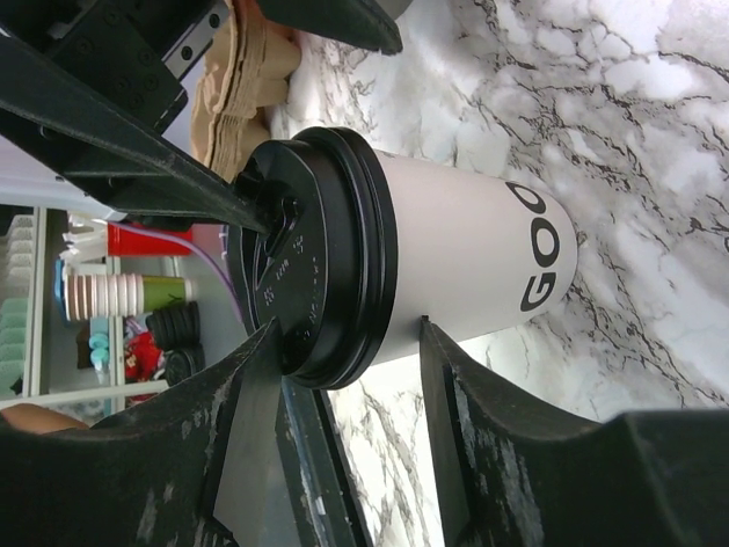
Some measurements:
point (x=286, y=87) distance from lens = 46.5 cm
point (x=50, y=355) distance to camera = 214.4 cm
closer to viewer point (x=293, y=358) vs point (x=549, y=146) = point (x=293, y=358)
further back: point (x=490, y=186) or point (x=81, y=110) = point (x=490, y=186)
point (x=1, y=369) range from camera = 191.5 cm
dist point (x=293, y=358) to point (x=286, y=87) = 39.4 cm
3D distance between point (x=50, y=355) and point (x=549, y=146) = 253.6 cm
